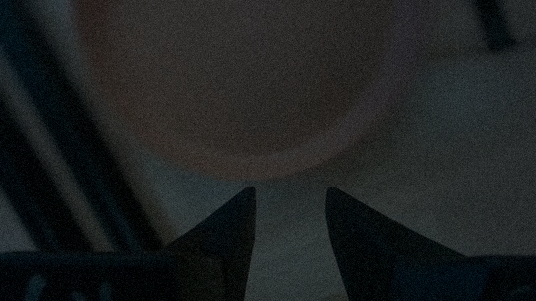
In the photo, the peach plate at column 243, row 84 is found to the left of the gripper.
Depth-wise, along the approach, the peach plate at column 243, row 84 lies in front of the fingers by 6.8 centimeters.
